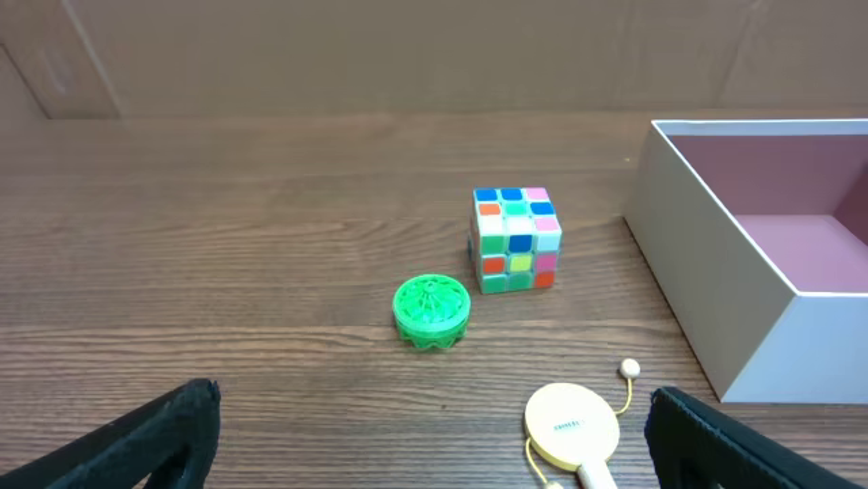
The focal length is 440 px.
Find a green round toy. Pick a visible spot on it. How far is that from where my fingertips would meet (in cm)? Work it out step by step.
Where the fingertips would meet: pixel (431, 401), depth ≈ 9.5 cm
Green round toy: pixel (433, 309), depth ≈ 29.2 cm
Ahead = object depth - fingertip depth = 29.2 - 9.5 = 19.7 cm
Right of the fingertips ≈ -0.1 cm
Down from the fingertips ≈ 0.8 cm
Distance = √(ahead² + right² + down²) = √(19.7² + (-0.1)² + 0.8²) = 19.7 cm
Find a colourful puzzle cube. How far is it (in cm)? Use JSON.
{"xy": [516, 238], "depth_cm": 30.0}
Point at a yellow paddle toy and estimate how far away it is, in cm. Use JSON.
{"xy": [573, 427], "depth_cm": 24.0}
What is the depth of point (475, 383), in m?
0.27
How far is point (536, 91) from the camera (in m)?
0.58
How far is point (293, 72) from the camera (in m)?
0.56
